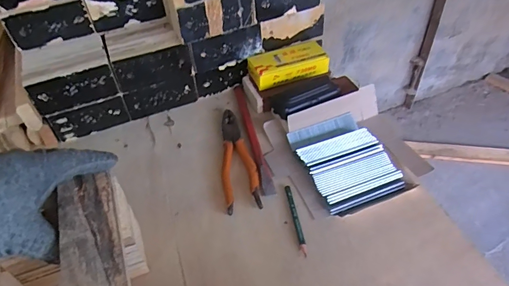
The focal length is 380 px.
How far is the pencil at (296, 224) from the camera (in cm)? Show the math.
Opposite edges: (287, 185), (305, 257)
Real size parallel to the image plane ≈ 9.7 cm
Apparent size = sqrt((305 - 287)^2 + (257 - 185)^2) = 74 px
Distance = focal length * real size / apparent size = 380 * 9.7 / 74 = 49.8 cm
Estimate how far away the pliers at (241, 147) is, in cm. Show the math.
Opposite edges: (227, 109), (231, 214)
Real size parallel to the image plane ≈ 15.7 cm
Apparent size = sqrt((231 - 227)^2 + (214 - 109)^2) = 105 px
Distance = focal length * real size / apparent size = 380 * 15.7 / 105 = 56.8 cm
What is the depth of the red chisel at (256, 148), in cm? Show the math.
Opposite edges: (239, 85), (269, 194)
Real size parallel to the image plane ≈ 17.8 cm
Apparent size = sqrt((269 - 239)^2 + (194 - 85)^2) = 113 px
Distance = focal length * real size / apparent size = 380 * 17.8 / 113 = 59.9 cm
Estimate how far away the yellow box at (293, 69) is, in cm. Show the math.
Opposite edges: (249, 75), (327, 54)
Real size parallel to the image plane ≈ 13.7 cm
Apparent size = sqrt((327 - 249)^2 + (75 - 54)^2) = 81 px
Distance = focal length * real size / apparent size = 380 * 13.7 / 81 = 64.3 cm
